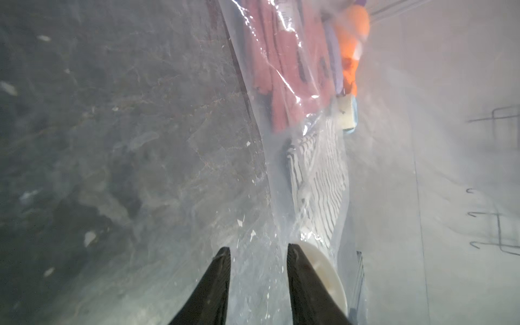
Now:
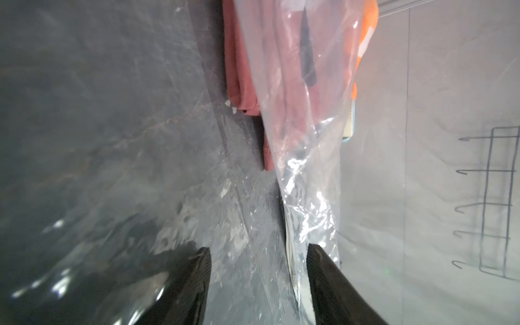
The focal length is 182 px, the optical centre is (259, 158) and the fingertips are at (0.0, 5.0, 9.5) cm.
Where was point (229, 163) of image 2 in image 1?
[252, 126]
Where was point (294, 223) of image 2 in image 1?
[297, 177]
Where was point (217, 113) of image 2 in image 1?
[244, 97]
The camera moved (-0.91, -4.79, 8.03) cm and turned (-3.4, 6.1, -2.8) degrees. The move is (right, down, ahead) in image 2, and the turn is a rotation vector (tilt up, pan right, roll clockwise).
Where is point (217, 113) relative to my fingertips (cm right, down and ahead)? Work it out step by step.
In image 1: (244, 97)
Lens distortion: small, but non-square pixels can throw off triangulation
Depth ≈ 10.8 cm
Right of the camera ≈ -2.5 cm
Down from the camera ≈ -2.5 cm
From the fingertips = (right, down, depth) - fingertips = (-2.5, -2.5, 10.8) - (0.0, 5.0, 9.5) = (-2.5, -7.5, 1.3) cm
Is that point where the fingertips would close? no
